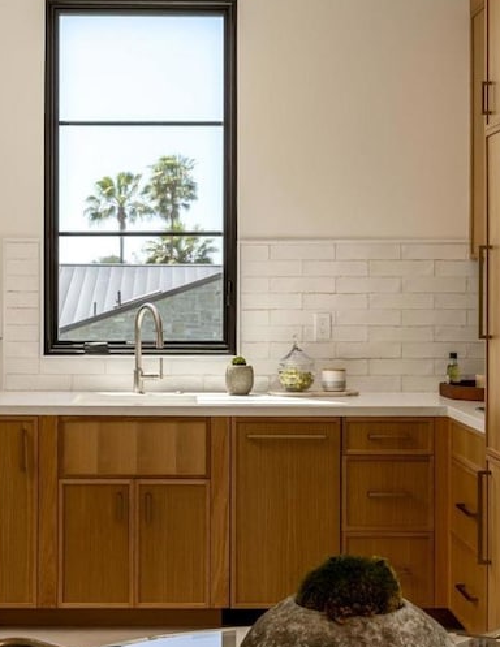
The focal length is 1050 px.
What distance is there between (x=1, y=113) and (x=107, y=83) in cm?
50

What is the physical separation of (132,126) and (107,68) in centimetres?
29

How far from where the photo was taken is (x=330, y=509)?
164 inches

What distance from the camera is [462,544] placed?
392 cm

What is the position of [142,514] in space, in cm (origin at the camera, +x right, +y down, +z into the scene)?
(-43, 76, 413)

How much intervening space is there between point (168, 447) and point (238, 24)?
1.97m

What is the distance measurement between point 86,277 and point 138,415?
942 millimetres

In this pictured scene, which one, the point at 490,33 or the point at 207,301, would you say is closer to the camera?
the point at 490,33

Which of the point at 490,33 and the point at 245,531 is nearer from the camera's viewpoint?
the point at 490,33

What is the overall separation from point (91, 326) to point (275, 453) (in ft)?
3.79

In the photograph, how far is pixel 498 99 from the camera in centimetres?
323

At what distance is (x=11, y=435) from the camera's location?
4.09 meters

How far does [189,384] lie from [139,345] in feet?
0.99

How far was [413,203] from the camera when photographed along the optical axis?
479 cm

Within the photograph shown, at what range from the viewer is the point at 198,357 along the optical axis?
15.6ft

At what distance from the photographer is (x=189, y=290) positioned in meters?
4.82

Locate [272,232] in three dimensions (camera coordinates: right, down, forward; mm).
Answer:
(102, -413, 4766)

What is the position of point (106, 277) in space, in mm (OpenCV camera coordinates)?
(-663, -210, 4800)

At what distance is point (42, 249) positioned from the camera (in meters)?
4.72

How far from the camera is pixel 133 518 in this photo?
13.5ft
